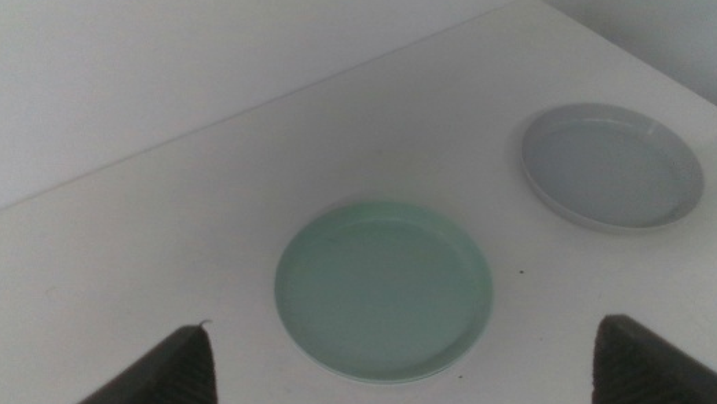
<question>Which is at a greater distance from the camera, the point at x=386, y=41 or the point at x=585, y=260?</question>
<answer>The point at x=386, y=41</answer>
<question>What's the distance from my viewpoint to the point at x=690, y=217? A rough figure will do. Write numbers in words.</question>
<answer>Six hundred sixteen millimetres</answer>
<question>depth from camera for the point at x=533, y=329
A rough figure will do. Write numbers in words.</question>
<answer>Five hundred thirty-two millimetres</answer>
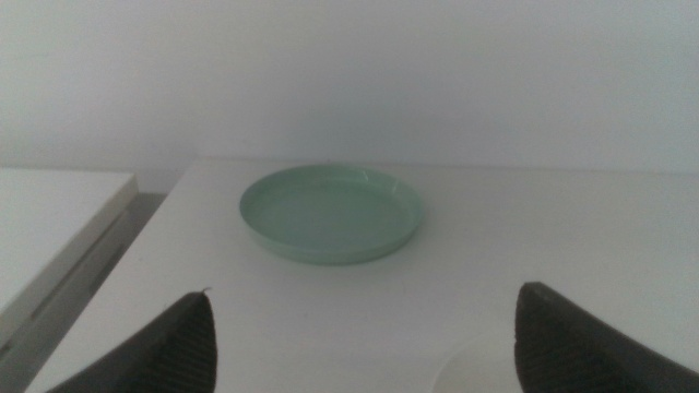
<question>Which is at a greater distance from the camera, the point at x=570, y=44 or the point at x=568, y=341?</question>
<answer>The point at x=570, y=44</answer>
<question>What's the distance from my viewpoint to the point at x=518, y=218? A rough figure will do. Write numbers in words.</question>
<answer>Five hundred forty-two millimetres</answer>
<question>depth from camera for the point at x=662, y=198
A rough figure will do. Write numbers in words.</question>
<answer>Five hundred ninety-five millimetres</answer>
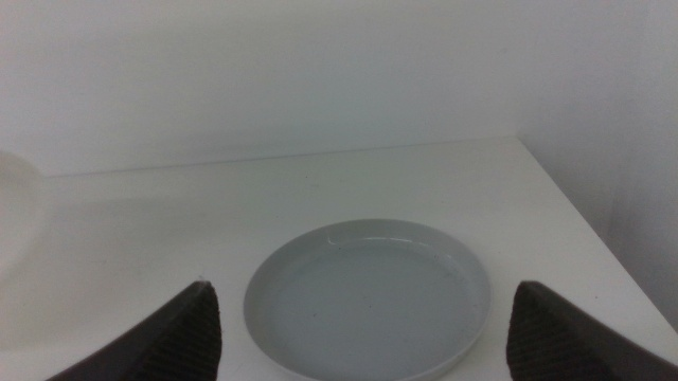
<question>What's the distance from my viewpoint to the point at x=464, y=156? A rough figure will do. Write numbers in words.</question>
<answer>Six hundred one millimetres</answer>
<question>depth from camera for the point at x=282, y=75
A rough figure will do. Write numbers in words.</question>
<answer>Six hundred millimetres</answer>
